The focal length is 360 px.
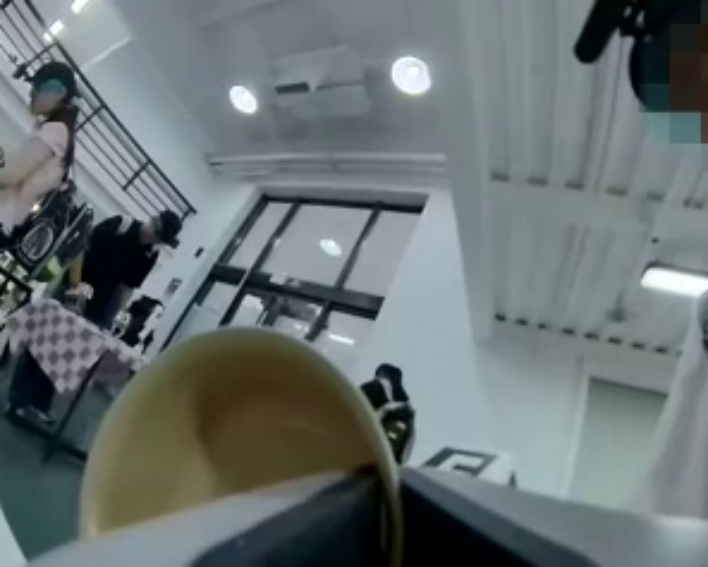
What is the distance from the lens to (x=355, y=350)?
439.6cm

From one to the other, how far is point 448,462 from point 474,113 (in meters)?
1.76

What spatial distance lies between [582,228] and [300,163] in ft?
15.98

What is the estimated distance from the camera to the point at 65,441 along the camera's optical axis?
5.922 feet

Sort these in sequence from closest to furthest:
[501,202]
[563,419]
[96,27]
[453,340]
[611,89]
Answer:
[611,89] < [501,202] < [563,419] < [453,340] < [96,27]

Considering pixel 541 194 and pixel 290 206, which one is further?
pixel 290 206

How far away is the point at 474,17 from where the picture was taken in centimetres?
133.1

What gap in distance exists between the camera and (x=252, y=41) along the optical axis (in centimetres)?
514.7

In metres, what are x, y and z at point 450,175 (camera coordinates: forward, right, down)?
(2.014, 0.560, -0.631)

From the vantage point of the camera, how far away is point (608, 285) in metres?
2.53

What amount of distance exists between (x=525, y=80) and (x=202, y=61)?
247.06 inches

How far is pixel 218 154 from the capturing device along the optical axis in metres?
7.04

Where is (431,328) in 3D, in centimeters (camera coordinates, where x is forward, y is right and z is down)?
(384.8, 84.6, 49.6)

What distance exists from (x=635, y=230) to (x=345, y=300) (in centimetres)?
354.0

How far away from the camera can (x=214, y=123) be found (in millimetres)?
6614

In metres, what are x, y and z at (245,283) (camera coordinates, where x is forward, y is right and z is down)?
(5.659, -1.740, -0.003)

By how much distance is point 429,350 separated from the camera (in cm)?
372.6

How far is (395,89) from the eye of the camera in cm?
483.4

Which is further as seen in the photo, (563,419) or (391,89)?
(391,89)

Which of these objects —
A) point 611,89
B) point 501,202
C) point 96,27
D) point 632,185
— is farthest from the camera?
point 96,27

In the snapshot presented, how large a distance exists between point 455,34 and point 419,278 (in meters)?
3.12

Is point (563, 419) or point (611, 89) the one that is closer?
point (611, 89)

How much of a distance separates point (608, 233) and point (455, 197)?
1.11 m
